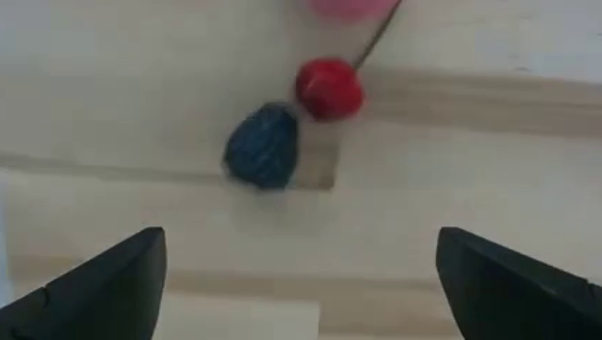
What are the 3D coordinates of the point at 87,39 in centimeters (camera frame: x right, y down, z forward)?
(-6.7, -4.1, 14.0)

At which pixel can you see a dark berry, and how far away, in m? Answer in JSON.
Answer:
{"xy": [263, 144], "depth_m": 0.139}

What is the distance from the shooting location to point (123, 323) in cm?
7.9

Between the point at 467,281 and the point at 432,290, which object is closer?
the point at 467,281

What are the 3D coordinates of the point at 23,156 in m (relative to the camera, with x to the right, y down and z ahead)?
(-0.094, -0.005, 0.148)

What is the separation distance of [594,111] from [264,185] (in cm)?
11.2

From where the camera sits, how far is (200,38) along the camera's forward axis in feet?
0.466

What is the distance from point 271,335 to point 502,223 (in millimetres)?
93

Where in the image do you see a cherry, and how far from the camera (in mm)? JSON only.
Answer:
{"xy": [330, 87], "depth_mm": 133}

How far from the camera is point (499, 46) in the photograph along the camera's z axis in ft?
0.487

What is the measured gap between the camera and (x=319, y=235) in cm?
16.2

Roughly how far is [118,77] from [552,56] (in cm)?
13.9

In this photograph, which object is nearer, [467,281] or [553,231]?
[467,281]

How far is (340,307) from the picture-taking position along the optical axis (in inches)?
6.69

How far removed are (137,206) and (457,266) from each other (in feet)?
0.347

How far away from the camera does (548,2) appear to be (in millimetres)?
146

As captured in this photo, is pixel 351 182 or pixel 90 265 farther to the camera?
pixel 351 182

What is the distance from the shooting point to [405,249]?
0.542ft

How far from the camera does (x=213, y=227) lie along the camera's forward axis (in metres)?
0.159
